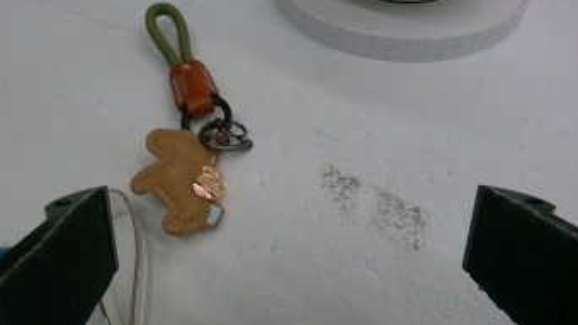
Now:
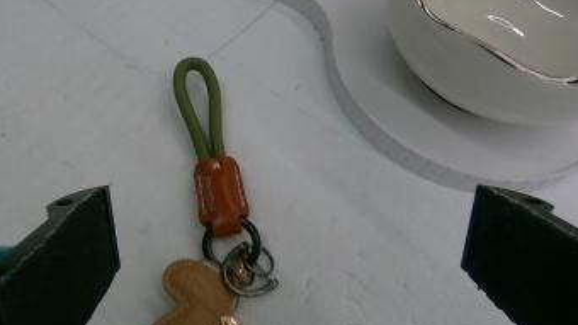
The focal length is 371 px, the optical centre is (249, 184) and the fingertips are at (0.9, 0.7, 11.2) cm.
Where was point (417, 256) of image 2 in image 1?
[376, 110]
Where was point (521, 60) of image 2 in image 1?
out of view
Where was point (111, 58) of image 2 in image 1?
[93, 25]
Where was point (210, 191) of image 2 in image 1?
[183, 83]
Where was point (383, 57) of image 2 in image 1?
out of view
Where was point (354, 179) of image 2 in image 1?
[311, 68]
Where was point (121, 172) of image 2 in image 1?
[108, 93]
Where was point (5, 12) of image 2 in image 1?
[3, 11]
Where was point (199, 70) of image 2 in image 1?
[167, 13]
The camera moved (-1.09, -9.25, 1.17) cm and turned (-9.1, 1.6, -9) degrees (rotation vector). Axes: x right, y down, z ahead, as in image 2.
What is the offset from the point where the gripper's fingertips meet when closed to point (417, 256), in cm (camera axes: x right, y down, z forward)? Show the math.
In image 1: (376, 110)
Lens distortion: small
Corrected for the turn = (376, 110) rotated by (9.1, -1.6, 9) degrees = (385, 69)
Disparity in y = 69 - 256 = -187 px
Pixels from centre = 69 - 184 = -115 px
Depth = (focal length * move down - pixels from centre * move ahead) / disparity = (371 * (-9.25) - (-115) * 1.17) / (-187) = (-3431.75 - (-134.55)) / (-187) = -3297.2 / (-187) = 17.6 cm
Right of the camera = (x - centre x) * depth / focal length = (417 - 249) * 17.6 / 371 = 8.0 cm
Down from the camera = (y - centre y) * depth / focal length = (256 - 184) * 17.6 / 371 = 3.4 cm
From the fingertips = (right, down, depth) - fingertips = (8.0, 3.4, 17.6) - (0.9, 0.7, 11.2) = (7.1, 2.7, 6.4) cm
Between the fingers? no
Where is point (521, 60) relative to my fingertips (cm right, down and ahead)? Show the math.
In image 1: out of view, so can't triangulate
Estimated depth ~ 20.8 cm
Right of the camera ~ 15.4 cm
Down from the camera ~ -7.1 cm
From the fingertips = (right, down, depth) - fingertips = (15.4, -7.1, 20.8) - (0.9, 0.7, 11.2) = (14.5, -7.8, 9.6) cm
Between the fingers? no
